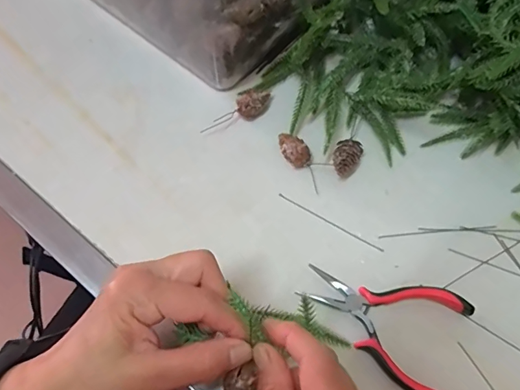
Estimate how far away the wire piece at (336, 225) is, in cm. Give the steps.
Edges: (278, 194), (383, 251)
Real span ≈ 10.3 cm
Apparent span = √((383 - 278)² + (251 - 194)²) = 119 px
Focal length ≈ 440 px
Depth = focal length · real span / apparent span = 440 · 10.3 / 119 = 38.1 cm
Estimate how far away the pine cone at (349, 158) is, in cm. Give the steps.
Edges: (346, 138), (346, 178)
Real span ≈ 3.5 cm
Apparent span = 178 - 138 = 40 px
Depth = focal length · real span / apparent span = 440 · 3.5 / 40 = 38.5 cm
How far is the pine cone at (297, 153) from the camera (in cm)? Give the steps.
Edges: (281, 133), (307, 166)
Real span ≈ 3.8 cm
Apparent span = √((307 - 281)² + (166 - 133)²) = 42 px
Depth = focal length · real span / apparent span = 440 · 3.8 / 42 = 39.8 cm
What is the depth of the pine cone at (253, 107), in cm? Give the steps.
Edges: (236, 102), (270, 102)
Real span ≈ 3.3 cm
Apparent span = 270 - 236 = 34 px
Depth = focal length · real span / apparent span = 440 · 3.3 / 34 = 42.7 cm
